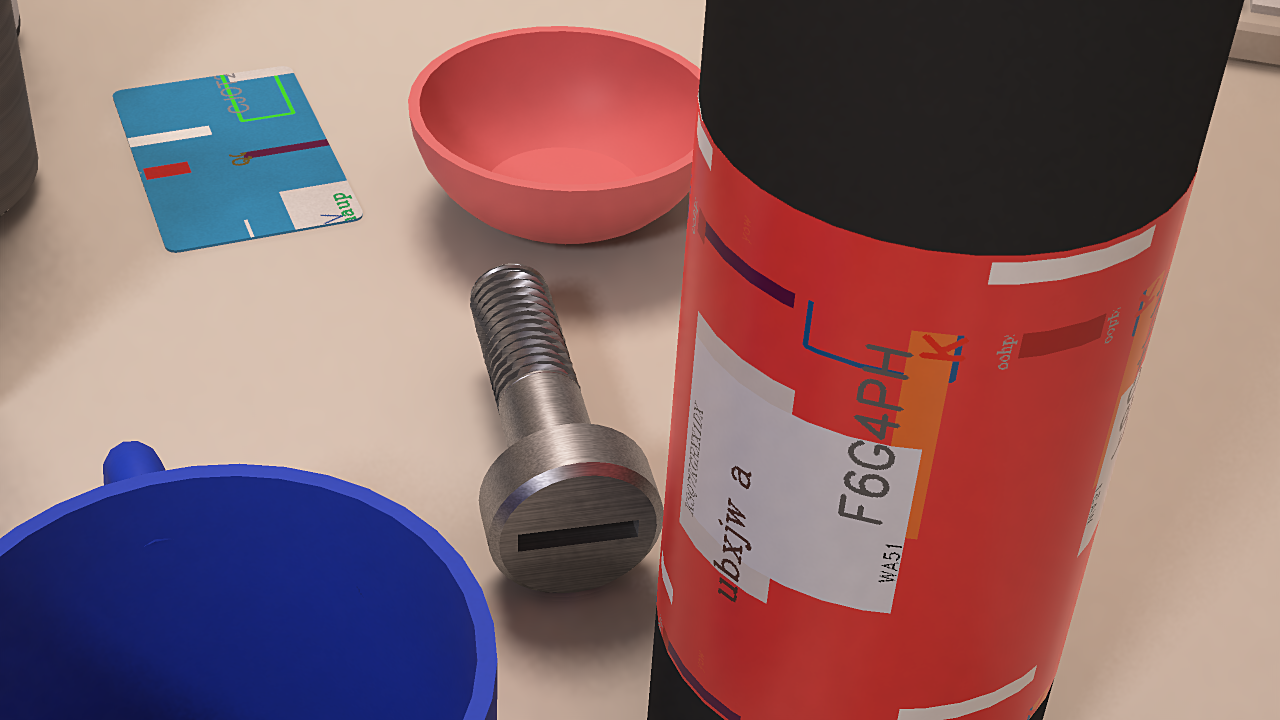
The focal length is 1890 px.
Prompt: Which is at a greater distance from the camera, the surface at column 14, row 225 or the mug seen at column 238, row 603?
Options: the surface at column 14, row 225 | the mug seen at column 238, row 603
Response: the surface at column 14, row 225

Prompt: Which is at a greater distance from the camera, the bolt seen at column 556, row 463 or the card seen at column 233, row 159?
Options: the bolt | the card
Response: the card

Prompt: Which is at a greater distance from the camera, the surface at column 895, row 300 or the bowl seen at column 559, row 130?
Options: the bowl seen at column 559, row 130 | the surface at column 895, row 300
Response: the bowl seen at column 559, row 130

Prompt: Which is at a greater distance from the camera, the surface at column 829, row 387 or the surface at column 552, row 28?
Options: the surface at column 552, row 28 | the surface at column 829, row 387
Response: the surface at column 552, row 28

Prompt: Which is at a greater distance from the camera, the surface at column 613, row 223 or the surface at column 369, row 570?
Options: the surface at column 369, row 570 | the surface at column 613, row 223
Response: the surface at column 613, row 223

Prompt: Find the depth of the surface at column 639, row 641.
Options: 72.1 cm | 40.3 cm
Response: 40.3 cm

